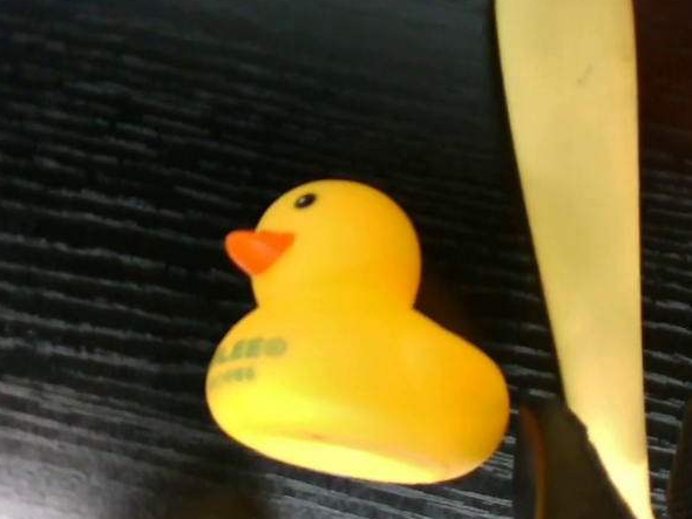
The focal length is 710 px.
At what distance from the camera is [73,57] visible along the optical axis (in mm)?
136

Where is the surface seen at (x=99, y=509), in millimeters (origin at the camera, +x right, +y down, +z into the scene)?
(-51, 52, 146)

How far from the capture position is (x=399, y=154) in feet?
0.445

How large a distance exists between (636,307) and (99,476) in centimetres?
11.1

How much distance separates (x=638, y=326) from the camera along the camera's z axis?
134 millimetres

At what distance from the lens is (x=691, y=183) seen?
13.4cm

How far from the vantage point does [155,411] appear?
0.143 meters

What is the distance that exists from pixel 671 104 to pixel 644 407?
5.8cm

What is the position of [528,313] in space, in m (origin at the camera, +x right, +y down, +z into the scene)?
(0.035, 0.011, 0.138)

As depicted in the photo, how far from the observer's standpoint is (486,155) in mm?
135

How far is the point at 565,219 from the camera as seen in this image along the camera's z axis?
0.132m

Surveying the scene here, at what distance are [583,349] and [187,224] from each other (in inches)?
3.14

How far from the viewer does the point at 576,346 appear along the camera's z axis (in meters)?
0.135

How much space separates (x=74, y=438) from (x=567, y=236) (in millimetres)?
105

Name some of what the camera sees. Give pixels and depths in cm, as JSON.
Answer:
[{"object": "yellow rubber duck", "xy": [351, 346], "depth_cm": 10.9}]
